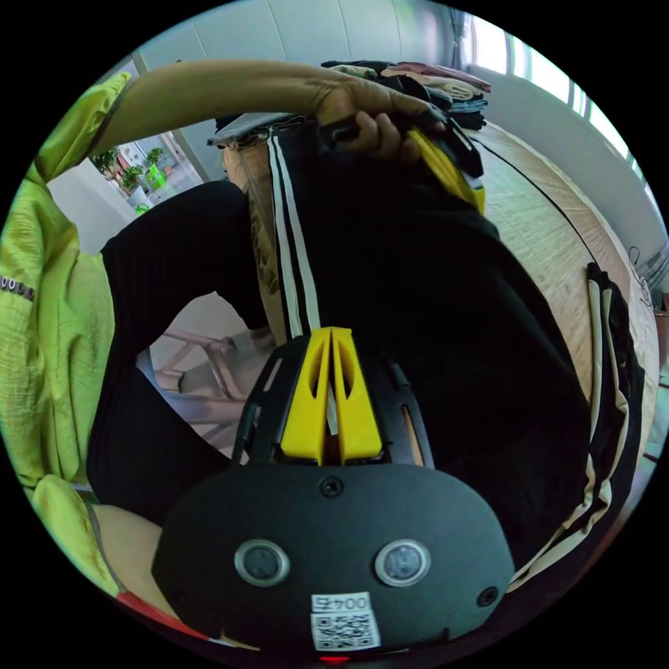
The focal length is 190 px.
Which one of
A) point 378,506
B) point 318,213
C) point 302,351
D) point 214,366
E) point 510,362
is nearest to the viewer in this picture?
point 378,506

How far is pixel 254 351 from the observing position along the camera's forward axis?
3.211ft

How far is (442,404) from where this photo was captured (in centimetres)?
17.0

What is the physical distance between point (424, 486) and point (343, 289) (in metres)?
0.21

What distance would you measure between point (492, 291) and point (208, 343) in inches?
41.59

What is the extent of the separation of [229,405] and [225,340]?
0.45 meters

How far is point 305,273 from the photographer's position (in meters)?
0.22

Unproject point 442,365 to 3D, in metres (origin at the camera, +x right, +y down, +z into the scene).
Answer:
(0.110, 0.026, 0.185)

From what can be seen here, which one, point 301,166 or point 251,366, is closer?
point 301,166

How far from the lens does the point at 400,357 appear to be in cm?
19.5

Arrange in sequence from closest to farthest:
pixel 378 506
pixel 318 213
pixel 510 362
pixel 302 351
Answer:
pixel 378 506, pixel 302 351, pixel 510 362, pixel 318 213

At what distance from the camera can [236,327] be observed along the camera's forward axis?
1.05 meters

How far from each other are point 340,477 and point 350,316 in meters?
0.18

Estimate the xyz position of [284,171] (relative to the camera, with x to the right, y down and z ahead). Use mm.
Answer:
(-116, -381, 332)

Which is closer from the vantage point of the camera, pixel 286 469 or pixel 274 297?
pixel 286 469

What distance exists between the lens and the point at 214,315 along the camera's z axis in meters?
1.10

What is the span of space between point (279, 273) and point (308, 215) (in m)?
0.12

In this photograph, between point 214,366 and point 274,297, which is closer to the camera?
point 274,297

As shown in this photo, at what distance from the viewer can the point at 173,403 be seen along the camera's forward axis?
0.47 metres

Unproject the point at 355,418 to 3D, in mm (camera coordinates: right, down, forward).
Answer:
(7, 29, 69)

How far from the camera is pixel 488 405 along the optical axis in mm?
163

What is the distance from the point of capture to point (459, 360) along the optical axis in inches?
7.22

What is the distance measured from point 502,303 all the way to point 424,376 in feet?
0.47
